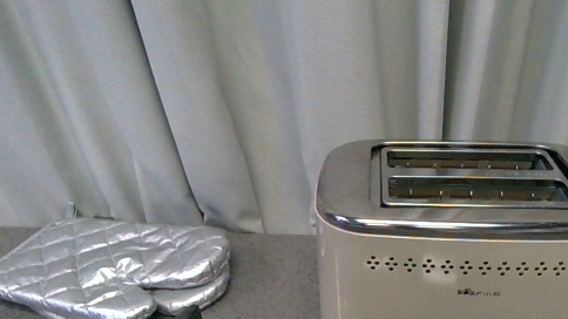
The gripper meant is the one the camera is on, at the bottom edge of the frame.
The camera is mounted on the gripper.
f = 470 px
Figure out whether the toaster lies left or right of the hand. Reply in plain English. Answer: In the photo, the toaster is found to the right of the gripper.
Determine the axial distance between the fingertips and the toaster. Reply in plain English. Answer: The approach depth from the fingertips to the toaster is about 0.191 m.
